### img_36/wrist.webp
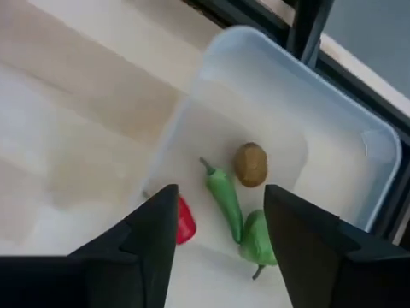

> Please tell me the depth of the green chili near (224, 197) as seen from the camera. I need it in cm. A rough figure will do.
about 19 centimetres
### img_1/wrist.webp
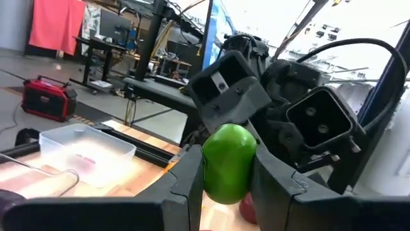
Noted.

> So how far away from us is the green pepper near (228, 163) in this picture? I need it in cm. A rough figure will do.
about 9 centimetres
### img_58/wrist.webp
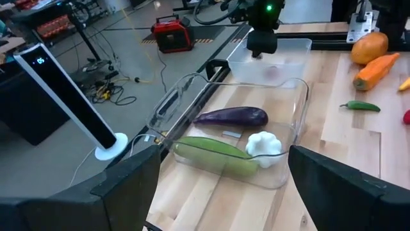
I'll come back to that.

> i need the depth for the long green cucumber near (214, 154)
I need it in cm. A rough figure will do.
about 36 centimetres
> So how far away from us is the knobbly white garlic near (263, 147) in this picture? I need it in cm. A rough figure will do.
about 34 centimetres
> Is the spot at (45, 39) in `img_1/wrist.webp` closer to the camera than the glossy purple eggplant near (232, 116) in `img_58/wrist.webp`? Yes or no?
no
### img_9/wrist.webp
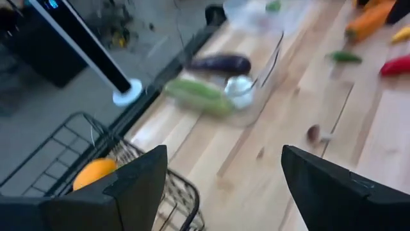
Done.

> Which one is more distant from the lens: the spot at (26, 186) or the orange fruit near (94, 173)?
the spot at (26, 186)
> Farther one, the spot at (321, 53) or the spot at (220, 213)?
the spot at (321, 53)
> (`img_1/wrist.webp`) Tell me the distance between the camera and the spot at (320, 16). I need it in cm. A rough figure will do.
about 366 centimetres
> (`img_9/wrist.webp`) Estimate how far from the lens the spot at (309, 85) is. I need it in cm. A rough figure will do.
about 39 centimetres
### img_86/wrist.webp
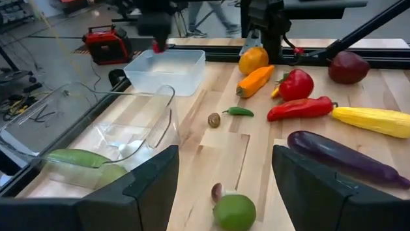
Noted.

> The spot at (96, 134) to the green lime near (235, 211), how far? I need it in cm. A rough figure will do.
about 35 centimetres
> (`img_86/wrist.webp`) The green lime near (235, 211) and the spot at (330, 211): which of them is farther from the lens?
the green lime near (235, 211)
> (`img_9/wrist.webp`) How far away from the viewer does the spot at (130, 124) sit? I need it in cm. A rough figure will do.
about 46 centimetres
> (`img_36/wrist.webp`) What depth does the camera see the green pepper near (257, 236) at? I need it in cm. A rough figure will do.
about 19 centimetres
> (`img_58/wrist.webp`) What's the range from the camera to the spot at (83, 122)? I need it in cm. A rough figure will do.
about 145 centimetres
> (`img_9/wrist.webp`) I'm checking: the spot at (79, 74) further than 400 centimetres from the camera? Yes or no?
no
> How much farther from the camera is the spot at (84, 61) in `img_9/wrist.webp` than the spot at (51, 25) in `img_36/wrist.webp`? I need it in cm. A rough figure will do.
225 centimetres
